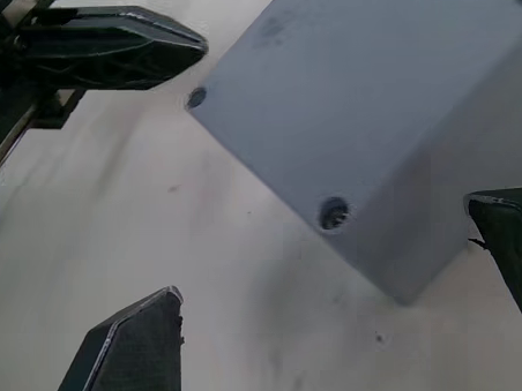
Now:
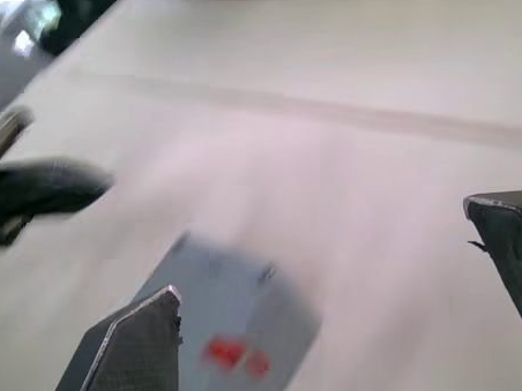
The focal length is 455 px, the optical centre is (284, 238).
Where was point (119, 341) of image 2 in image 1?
on the gripper
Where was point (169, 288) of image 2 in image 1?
on the gripper
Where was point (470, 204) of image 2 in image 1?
on the gripper
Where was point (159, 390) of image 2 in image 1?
on the gripper
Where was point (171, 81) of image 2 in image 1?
out of view
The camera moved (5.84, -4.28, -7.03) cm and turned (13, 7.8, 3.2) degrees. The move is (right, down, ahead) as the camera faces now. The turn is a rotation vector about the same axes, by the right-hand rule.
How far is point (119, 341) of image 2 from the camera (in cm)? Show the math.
Match in image 1: it moves with the camera, so can't triangulate
Depth ≈ 8.1 cm
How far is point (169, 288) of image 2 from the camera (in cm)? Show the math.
Match in image 1: it moves with the camera, so can't triangulate
Depth ≈ 10.9 cm
